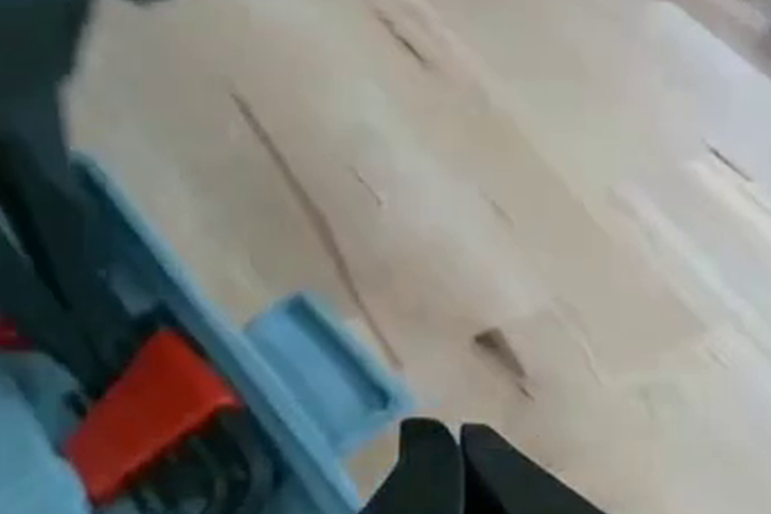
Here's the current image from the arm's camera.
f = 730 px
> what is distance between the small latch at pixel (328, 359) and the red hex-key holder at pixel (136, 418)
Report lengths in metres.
0.043
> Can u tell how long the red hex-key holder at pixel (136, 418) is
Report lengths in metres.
0.036
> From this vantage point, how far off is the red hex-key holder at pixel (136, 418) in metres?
0.157
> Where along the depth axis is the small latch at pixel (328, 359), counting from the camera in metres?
0.158
